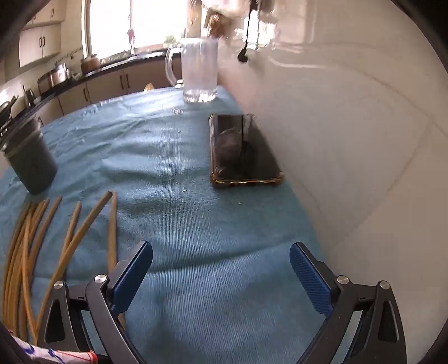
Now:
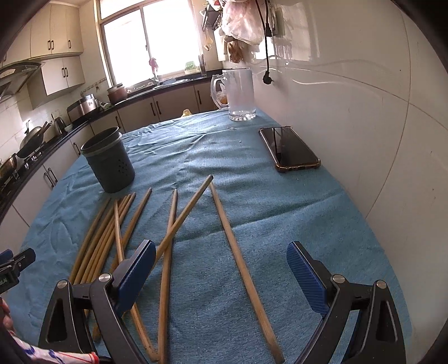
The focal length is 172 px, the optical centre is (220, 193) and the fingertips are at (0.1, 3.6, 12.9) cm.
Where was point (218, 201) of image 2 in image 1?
[114, 230]
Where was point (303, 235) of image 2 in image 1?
[217, 314]
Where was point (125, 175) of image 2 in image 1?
[42, 175]
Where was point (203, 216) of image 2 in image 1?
[96, 250]
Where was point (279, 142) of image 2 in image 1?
[229, 138]
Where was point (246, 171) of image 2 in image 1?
[168, 181]
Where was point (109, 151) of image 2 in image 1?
[24, 150]
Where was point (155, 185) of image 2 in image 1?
[66, 191]
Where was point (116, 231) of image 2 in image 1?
[23, 255]
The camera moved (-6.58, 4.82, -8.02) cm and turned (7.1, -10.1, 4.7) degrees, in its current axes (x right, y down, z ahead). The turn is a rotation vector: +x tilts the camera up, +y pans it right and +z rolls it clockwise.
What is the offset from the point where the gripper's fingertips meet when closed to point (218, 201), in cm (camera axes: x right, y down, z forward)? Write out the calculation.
In image 1: (114, 230)
Lens distortion: too large to triangulate
Depth ≈ 22.1 cm
Right of the camera = (x - centre x) × depth / focal length = (218 - 220) × 22.1 / 172 = -0.3 cm
Down from the camera = (y - centre y) × depth / focal length = (201 - 193) × 22.1 / 172 = 1.0 cm
From the fingertips = (right, down, depth) - fingertips = (-0.3, 1.0, 22.1) - (0.1, 3.6, 12.9) = (-0.4, -2.6, 9.2) cm
Between the fingers? no
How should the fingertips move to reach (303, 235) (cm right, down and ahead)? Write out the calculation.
In image 1: (217, 314)
Lens distortion: too large to triangulate
Depth ≈ 16.5 cm
Right of the camera ≈ 8.8 cm
Down from the camera ≈ 4.4 cm
From the fingertips = (right, down, depth) - fingertips = (8.8, 4.4, 16.5) - (0.1, 3.6, 12.9) = (8.7, 0.8, 3.6) cm
Between the fingers? no
